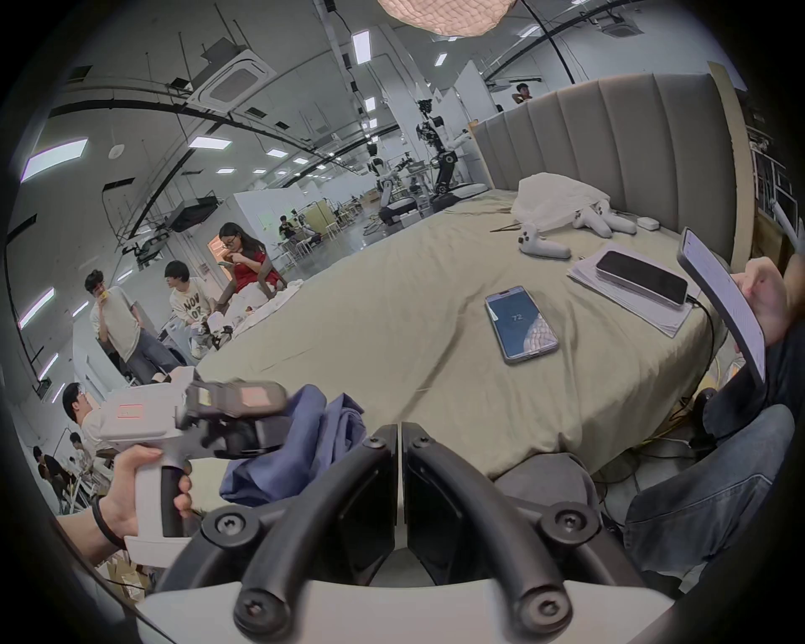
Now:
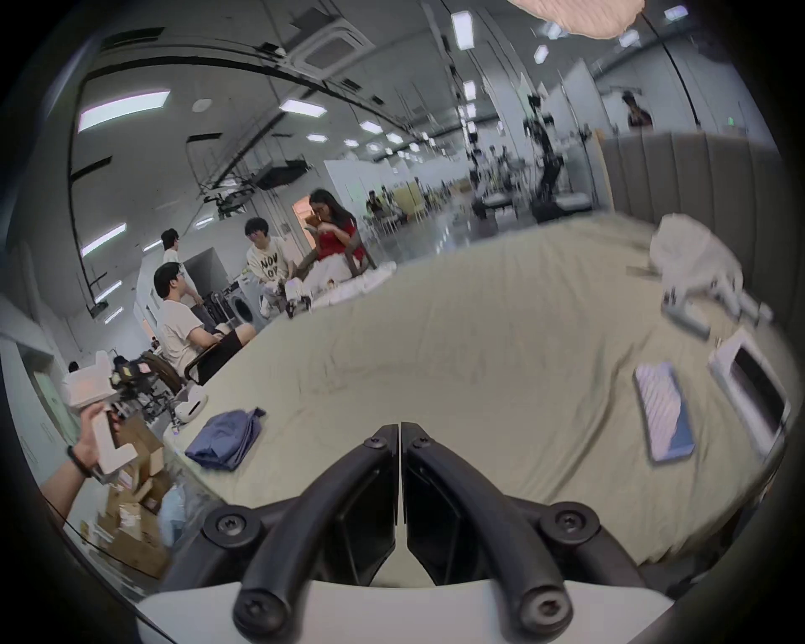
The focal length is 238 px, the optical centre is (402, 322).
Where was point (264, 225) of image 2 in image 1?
[183, 268]
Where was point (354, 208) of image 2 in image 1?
[266, 236]
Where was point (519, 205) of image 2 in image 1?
[423, 205]
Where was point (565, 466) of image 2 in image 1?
[420, 387]
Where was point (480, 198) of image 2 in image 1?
[385, 205]
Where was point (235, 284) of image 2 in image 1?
[164, 333]
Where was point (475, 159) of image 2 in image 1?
[376, 169]
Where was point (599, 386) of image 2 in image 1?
[450, 321]
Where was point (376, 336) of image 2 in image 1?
[283, 340]
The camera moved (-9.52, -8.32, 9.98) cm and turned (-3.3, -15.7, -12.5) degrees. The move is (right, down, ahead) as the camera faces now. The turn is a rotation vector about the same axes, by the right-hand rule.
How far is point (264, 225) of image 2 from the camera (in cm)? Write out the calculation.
Match in image 1: (183, 268)
Lens distortion: too large to triangulate
Depth by eye ≈ 183.7 cm
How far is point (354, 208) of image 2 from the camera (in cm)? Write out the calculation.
Match in image 1: (266, 236)
Lens distortion: too large to triangulate
Depth by eye ≈ 676.3 cm
